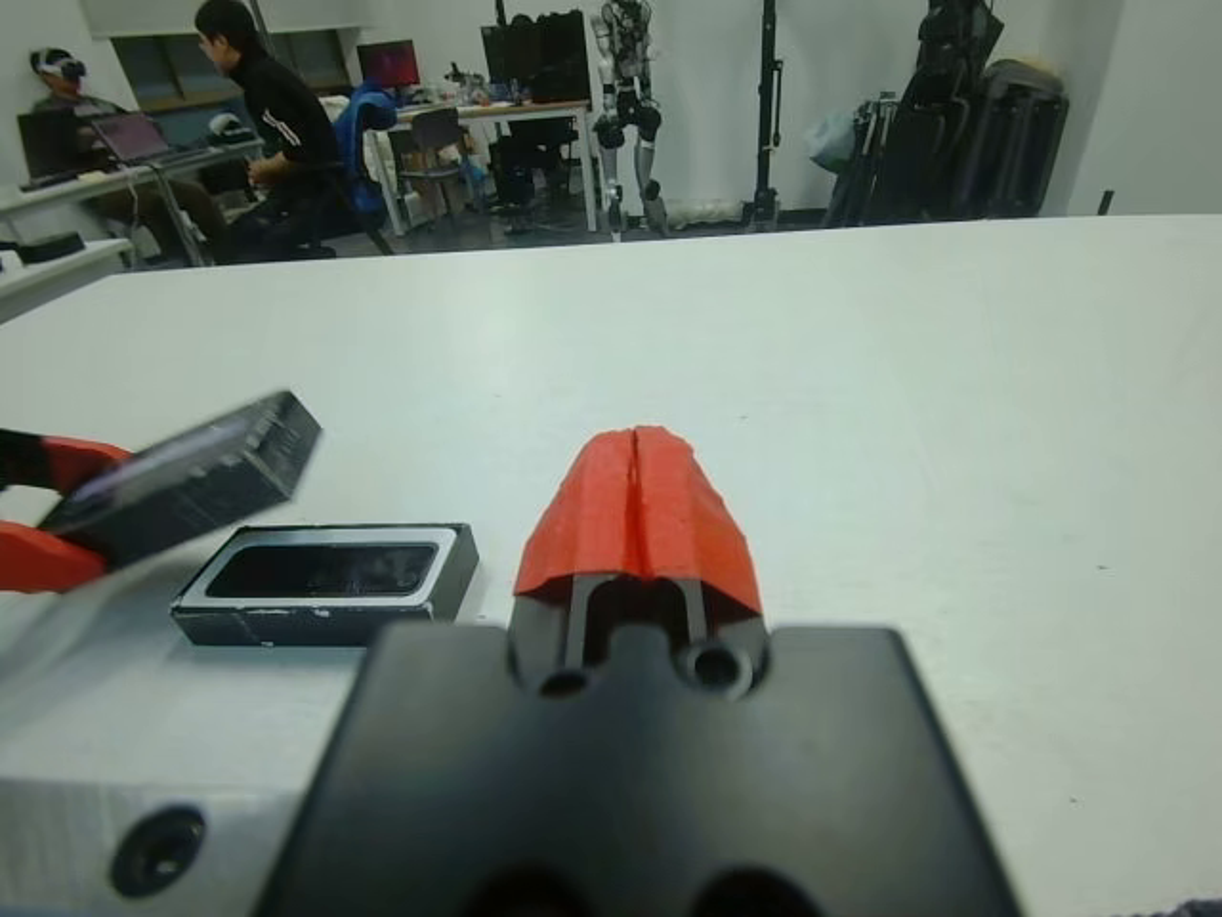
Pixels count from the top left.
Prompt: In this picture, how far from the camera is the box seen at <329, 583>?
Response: 21.8 centimetres, roughly.

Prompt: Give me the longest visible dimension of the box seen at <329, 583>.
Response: Looks like 10.8 centimetres.

